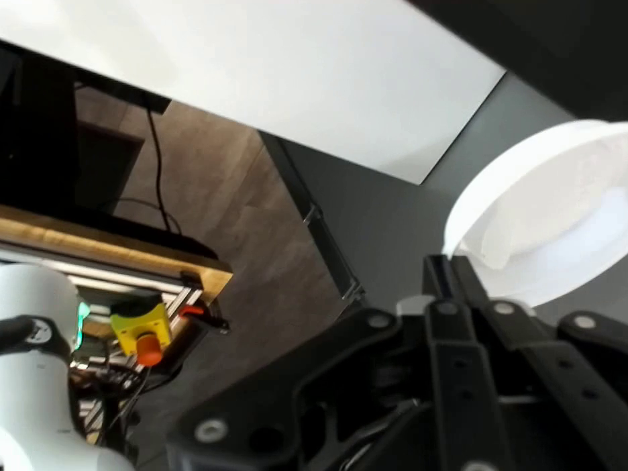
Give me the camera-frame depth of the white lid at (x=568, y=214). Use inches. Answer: around 7.5 in
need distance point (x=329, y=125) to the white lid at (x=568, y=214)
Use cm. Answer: around 58.8 cm
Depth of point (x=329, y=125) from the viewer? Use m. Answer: around 0.752 m
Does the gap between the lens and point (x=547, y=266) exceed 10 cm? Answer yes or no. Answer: yes
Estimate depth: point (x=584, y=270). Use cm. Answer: around 19.7 cm
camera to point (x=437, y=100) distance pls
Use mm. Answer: around 788 mm
